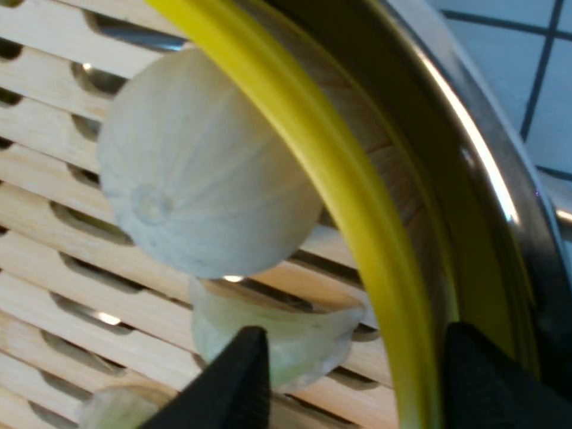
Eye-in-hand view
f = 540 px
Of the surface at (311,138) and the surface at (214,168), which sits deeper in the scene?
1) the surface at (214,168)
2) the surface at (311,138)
1) the surface at (214,168)

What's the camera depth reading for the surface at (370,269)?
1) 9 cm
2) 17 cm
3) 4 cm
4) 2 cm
1) 9 cm

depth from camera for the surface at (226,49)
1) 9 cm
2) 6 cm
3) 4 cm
1) 9 cm

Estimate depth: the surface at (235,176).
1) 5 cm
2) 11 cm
2) 11 cm

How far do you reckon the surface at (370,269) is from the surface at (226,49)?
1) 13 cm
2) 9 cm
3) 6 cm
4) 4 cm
4) 4 cm

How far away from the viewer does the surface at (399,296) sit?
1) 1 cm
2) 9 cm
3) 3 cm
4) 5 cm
2) 9 cm

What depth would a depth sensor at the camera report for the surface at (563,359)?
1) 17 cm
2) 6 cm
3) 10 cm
3) 10 cm

